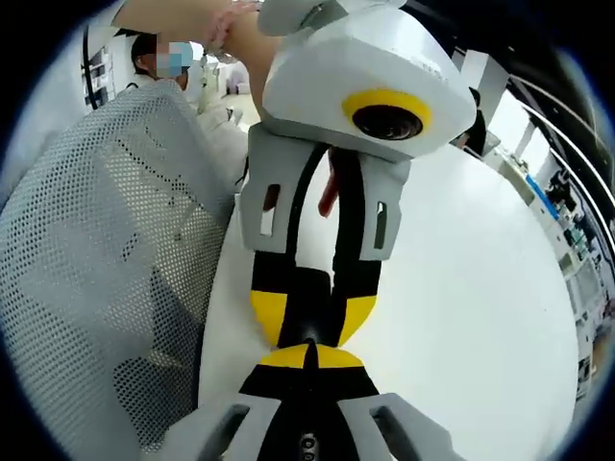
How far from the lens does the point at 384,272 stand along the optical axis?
7.36 inches

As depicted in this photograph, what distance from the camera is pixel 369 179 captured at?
0.10 meters

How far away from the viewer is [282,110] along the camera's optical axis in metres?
0.06

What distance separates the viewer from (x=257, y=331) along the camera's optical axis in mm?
138

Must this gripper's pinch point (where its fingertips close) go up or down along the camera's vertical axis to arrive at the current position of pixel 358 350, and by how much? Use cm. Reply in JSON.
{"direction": "down", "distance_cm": 2.7}

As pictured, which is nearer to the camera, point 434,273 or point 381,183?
point 381,183

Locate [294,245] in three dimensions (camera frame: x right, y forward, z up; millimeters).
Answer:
(-8, 114, 0)

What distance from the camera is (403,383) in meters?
0.12

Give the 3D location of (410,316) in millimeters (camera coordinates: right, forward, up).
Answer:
(94, 162, -66)

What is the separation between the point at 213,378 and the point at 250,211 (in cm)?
11.9

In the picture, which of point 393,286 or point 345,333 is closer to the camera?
point 345,333

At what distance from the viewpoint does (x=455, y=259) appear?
0.21m

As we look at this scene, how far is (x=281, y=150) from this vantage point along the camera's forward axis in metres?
0.09

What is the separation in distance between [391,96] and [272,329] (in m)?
0.13

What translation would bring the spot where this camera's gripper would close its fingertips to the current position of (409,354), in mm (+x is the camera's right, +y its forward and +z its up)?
(76, 12, -39)

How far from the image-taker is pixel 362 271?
4.80 inches

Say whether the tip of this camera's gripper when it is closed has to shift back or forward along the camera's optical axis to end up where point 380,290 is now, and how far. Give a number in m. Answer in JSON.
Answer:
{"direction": "forward", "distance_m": 0.047}

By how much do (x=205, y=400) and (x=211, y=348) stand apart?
0.04 metres

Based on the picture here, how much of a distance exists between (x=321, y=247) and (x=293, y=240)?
8.2 cm

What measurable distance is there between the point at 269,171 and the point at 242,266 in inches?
3.90

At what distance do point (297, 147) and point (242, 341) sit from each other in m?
0.13

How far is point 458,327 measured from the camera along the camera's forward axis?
0.16m

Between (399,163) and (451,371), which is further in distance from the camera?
(451,371)

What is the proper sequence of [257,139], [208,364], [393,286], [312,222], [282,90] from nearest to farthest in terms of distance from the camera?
[282,90] < [257,139] < [208,364] < [393,286] < [312,222]

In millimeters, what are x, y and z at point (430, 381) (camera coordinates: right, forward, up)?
(107, 125, -121)

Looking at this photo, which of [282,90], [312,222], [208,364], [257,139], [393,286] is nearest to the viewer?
[282,90]

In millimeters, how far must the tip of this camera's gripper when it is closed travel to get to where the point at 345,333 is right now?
16
